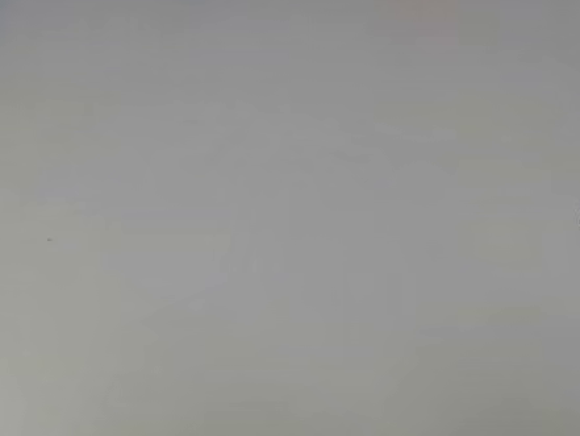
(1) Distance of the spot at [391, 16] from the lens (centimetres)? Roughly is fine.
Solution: Estimated at 46 cm.
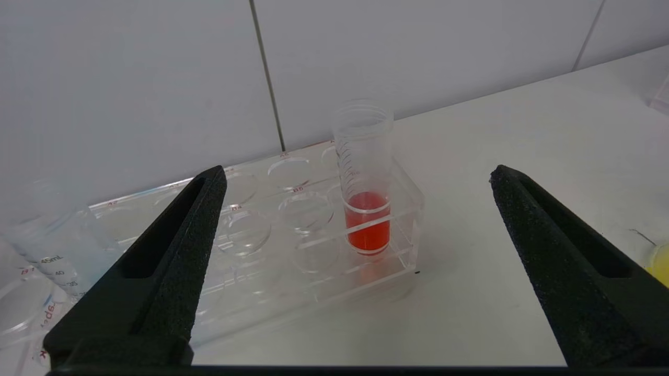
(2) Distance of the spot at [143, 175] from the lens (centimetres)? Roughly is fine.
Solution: Estimated at 32 cm.
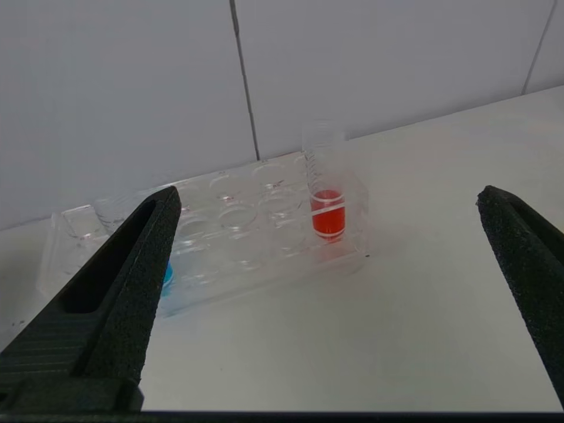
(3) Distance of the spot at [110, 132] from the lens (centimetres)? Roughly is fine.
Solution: Estimated at 39 cm.
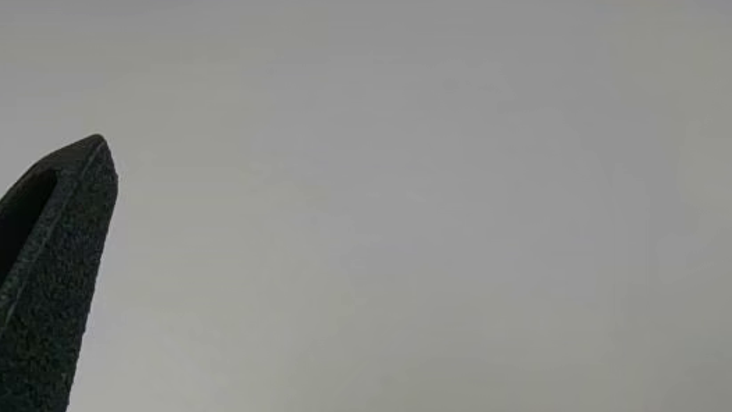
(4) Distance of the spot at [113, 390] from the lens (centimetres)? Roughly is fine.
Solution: Estimated at 26 cm.
